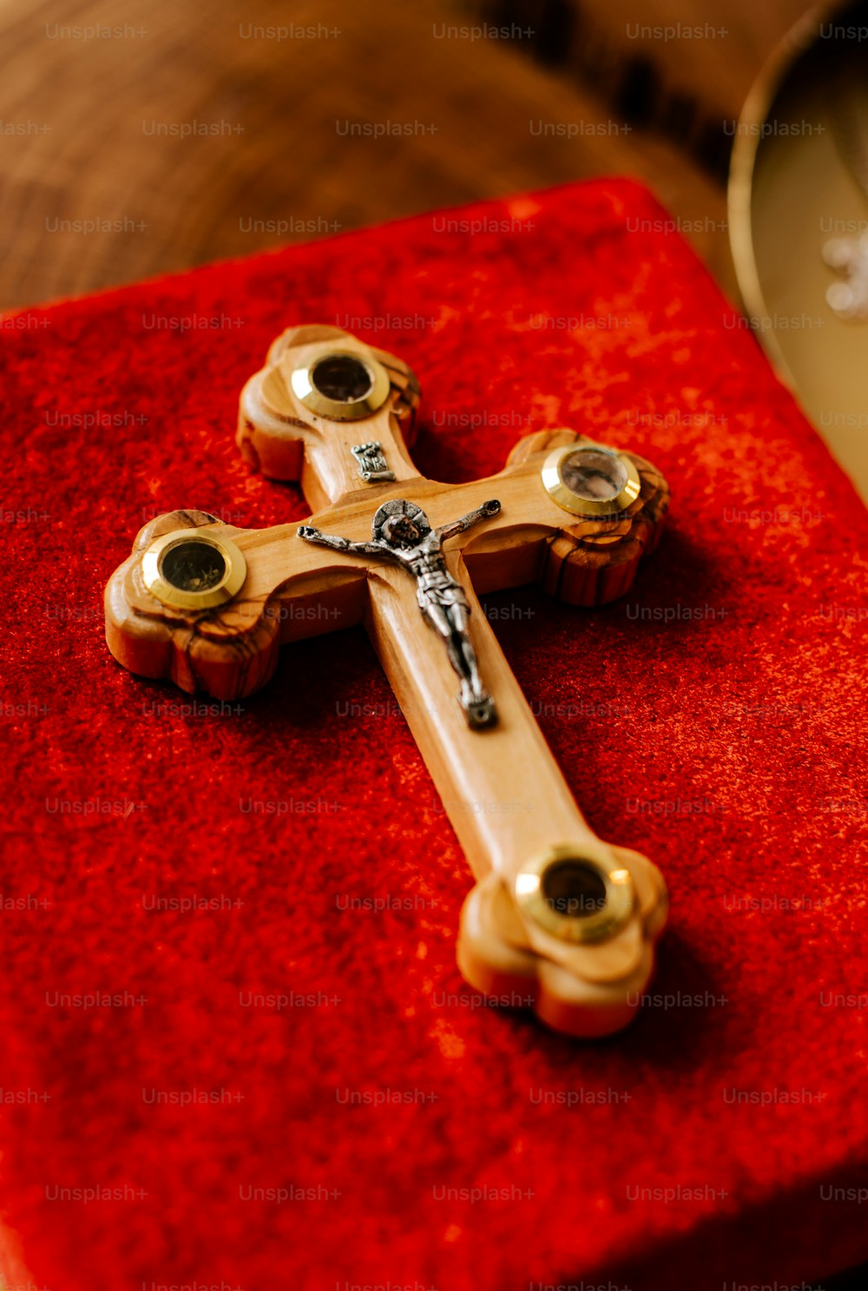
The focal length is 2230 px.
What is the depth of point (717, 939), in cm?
35.7
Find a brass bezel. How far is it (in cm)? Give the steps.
Position in the image: (568, 922)
Edge pixels: (516, 880), (632, 913)
Apparent size = √((632 - 516)² + (913 - 880)²) = 121 px
Actual size ≈ 1.8 cm
Distance = focal length · actual size / apparent size = 2230 · 1.8 / 121 = 33.2 cm
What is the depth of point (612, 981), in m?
0.33
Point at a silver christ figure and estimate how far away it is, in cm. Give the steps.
Position in the image: (433, 585)
Edge pixels: (384, 503), (495, 721)
Apparent size = √((495 - 384)² + (721 - 503)²) = 245 px
Actual size ≈ 4.1 cm
Distance = focal length · actual size / apparent size = 2230 · 4.1 / 245 = 37.3 cm
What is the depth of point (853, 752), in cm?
38.1
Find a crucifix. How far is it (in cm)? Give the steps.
Position in the image: (426, 641)
Edge pixels: (261, 372), (638, 1002)
Apparent size = √((638 - 261)² + (1002 - 372)²) = 734 px
Actual size ≈ 12.1 cm
Distance = focal length · actual size / apparent size = 2230 · 12.1 / 734 = 36.8 cm
